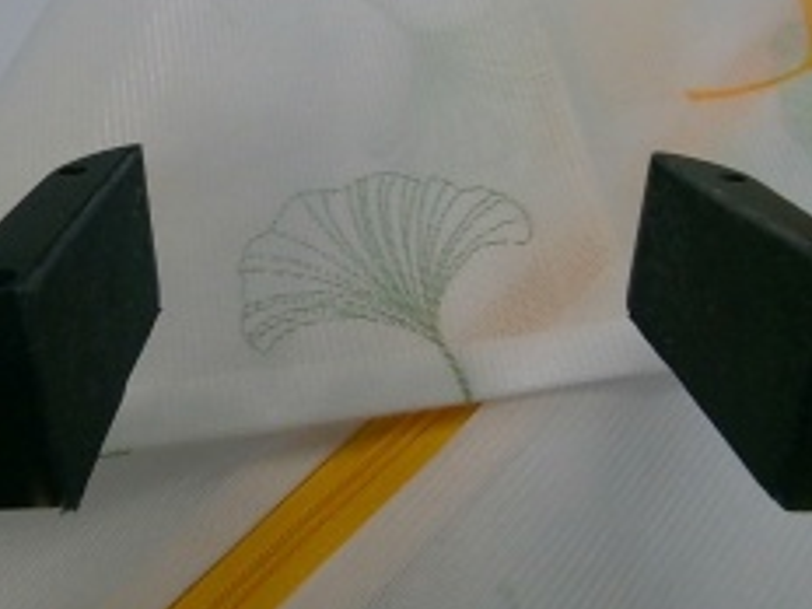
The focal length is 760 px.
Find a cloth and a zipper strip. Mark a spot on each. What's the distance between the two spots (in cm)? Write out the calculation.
Cloth: pixel (390, 257), depth ≈ 14.8 cm
Zipper strip: pixel (320, 519), depth ≈ 12.7 cm
Difference across the image ≈ 4.5 cm
Depth difference = 14.8 − 12.7 = 2.1 cm
Total distance = √(difference across the image² + depth difference²) = √(4.5² + 2.1²) = 5.0 cm
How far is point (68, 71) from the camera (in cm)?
18.3
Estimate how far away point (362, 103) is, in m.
0.170
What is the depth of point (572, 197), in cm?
14.9
